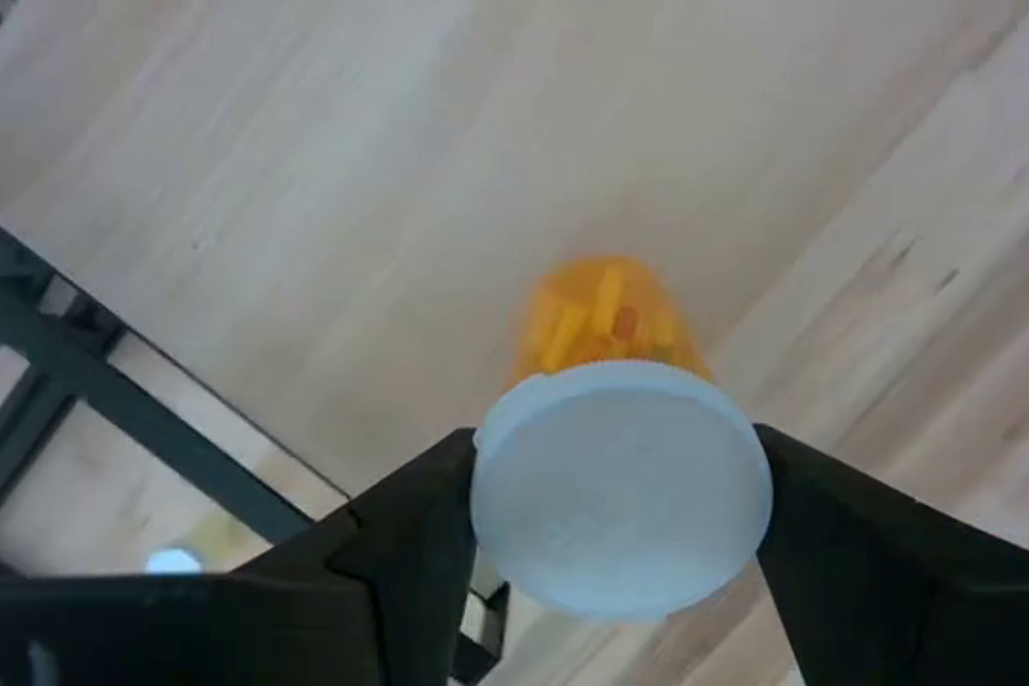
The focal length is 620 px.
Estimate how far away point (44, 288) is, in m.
0.160
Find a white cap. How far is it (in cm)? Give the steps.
Location: (624, 486)
Opposite edges: (473, 489), (770, 489)
Span in the image = 770 - 473 = 297 px
Actual span ≈ 4.4 cm
Distance = focal length × actual span / span in the image = 620 × 4.4 / 297 = 9.2 cm
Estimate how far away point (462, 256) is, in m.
0.166
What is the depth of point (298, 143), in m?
0.161
